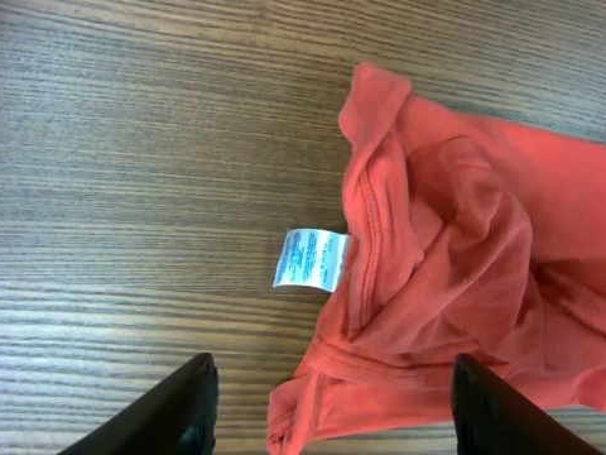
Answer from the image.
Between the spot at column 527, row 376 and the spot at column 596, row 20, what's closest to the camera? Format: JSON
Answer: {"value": "spot at column 596, row 20"}
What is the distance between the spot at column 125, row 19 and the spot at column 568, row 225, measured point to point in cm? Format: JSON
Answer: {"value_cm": 25.7}
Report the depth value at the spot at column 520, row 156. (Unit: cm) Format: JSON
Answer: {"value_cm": 21.7}
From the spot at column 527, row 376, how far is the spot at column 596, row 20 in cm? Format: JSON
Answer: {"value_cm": 21.1}
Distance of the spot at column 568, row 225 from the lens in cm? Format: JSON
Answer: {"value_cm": 23.2}
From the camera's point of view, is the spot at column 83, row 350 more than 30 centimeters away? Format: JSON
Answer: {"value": false}
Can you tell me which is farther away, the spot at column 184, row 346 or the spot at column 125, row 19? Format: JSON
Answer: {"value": "spot at column 184, row 346"}
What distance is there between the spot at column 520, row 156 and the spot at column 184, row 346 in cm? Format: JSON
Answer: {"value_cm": 21.3}
